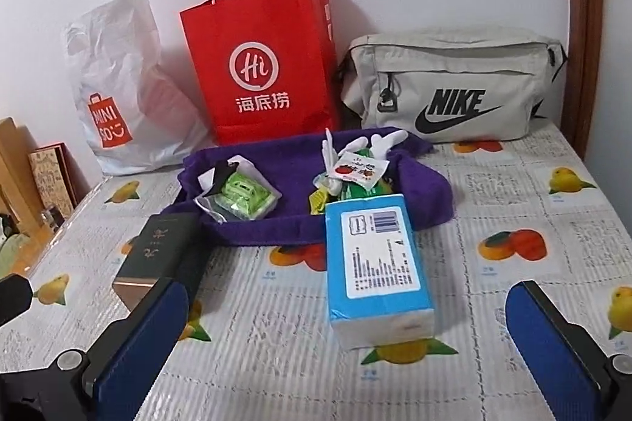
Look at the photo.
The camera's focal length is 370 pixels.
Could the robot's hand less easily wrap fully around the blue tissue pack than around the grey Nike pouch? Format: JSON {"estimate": "no"}
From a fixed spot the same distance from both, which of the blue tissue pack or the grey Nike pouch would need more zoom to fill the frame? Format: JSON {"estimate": "the blue tissue pack"}
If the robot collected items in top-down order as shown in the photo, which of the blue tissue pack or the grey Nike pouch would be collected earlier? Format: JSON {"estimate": "the grey Nike pouch"}
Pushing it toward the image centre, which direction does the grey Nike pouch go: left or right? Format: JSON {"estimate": "left"}
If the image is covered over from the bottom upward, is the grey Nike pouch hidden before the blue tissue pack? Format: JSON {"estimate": "no"}
